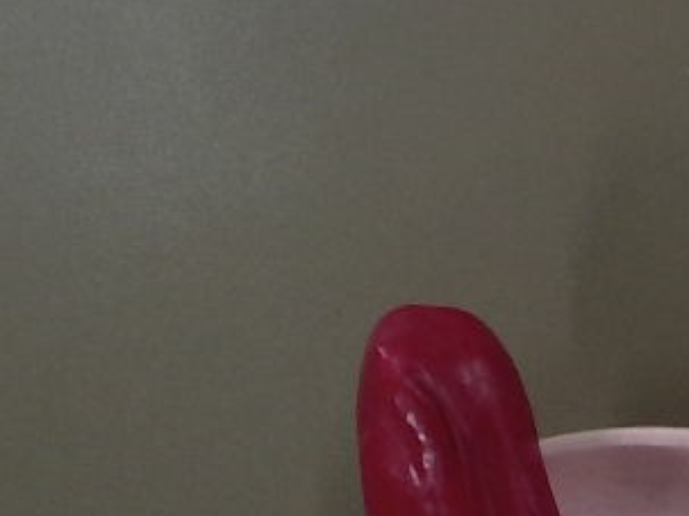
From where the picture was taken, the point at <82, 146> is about 29.8 cm away.
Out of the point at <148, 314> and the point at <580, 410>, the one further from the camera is the point at <148, 314>.
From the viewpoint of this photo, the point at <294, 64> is 26.9 cm away.
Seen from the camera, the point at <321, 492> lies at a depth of 25.5 cm.
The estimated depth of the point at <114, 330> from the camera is 28.8 cm.
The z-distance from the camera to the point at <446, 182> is 24.7 cm.
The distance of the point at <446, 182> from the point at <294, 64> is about 5.4 cm.
